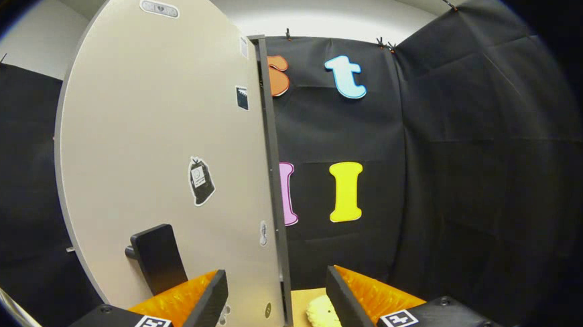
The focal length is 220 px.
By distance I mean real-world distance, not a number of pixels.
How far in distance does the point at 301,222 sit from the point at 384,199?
0.42 metres

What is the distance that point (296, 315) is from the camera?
0.57m

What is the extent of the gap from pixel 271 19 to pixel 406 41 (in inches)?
28.61

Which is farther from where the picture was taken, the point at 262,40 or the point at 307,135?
the point at 307,135

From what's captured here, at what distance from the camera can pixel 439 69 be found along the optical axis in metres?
0.71

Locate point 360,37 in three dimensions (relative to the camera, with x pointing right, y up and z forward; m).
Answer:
(0.404, 0.819, 1.001)

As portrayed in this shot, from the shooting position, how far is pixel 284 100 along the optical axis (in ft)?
3.08

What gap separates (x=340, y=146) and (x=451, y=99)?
57.5 cm

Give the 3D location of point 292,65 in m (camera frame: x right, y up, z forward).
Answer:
(0.014, 0.537, 0.947)

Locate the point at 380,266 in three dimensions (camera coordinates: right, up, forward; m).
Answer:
(0.489, -0.611, 0.974)

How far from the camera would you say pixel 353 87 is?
969 mm

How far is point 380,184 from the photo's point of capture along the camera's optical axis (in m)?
0.98

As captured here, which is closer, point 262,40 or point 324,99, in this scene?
point 262,40

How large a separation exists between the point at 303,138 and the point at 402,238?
76.0 cm

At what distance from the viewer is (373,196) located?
0.97m

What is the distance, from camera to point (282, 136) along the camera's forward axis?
0.94m

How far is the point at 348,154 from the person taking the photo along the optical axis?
0.96m

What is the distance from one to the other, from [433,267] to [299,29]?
1.52 meters

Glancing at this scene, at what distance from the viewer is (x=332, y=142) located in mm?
956

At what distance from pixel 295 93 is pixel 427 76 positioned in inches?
25.16
